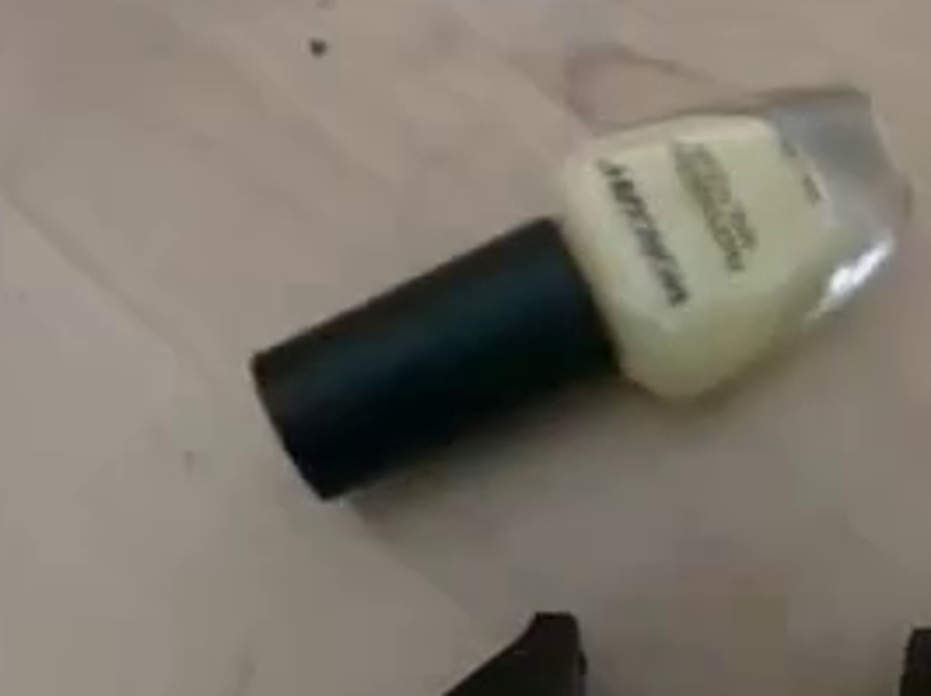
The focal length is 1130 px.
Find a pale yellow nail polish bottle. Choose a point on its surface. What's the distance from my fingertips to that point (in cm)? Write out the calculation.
Where the fingertips would meet: at (734, 665), depth: about 10.9 cm
Pale yellow nail polish bottle: at (572, 281), depth: about 10.6 cm
Ahead = object depth - fingertip depth = 10.6 - 10.9 = -0.3 cm
Right of the fingertips: about -1.5 cm
Down from the fingertips: about -3.6 cm
Distance = sqrt(ahead^2 + right^2 + down^2) = sqrt((-0.3)^2 + (-1.5)^2 + (-3.6)^2) = 3.9 cm
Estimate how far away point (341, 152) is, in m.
0.120
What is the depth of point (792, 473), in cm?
11.2
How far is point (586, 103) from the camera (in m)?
0.120
